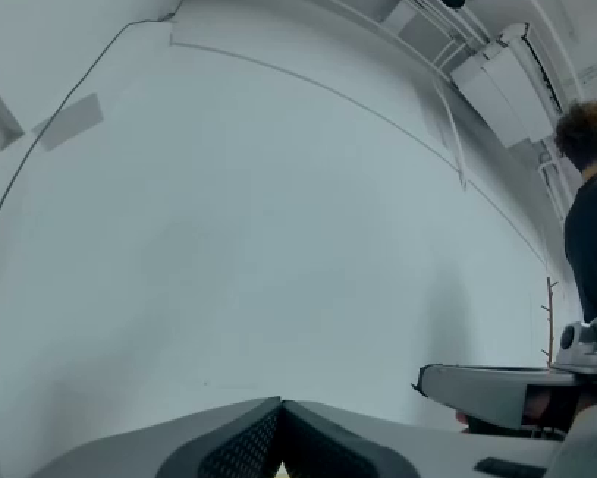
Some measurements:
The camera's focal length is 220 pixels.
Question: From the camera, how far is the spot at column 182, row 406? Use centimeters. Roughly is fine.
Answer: 36cm

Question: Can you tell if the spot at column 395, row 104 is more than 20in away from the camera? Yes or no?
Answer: yes

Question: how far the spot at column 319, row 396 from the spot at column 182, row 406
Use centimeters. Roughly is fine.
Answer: 34cm

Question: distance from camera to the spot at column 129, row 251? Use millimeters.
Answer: 430mm

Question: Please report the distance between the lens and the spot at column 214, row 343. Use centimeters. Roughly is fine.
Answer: 44cm

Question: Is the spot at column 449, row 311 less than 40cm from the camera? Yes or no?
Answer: no

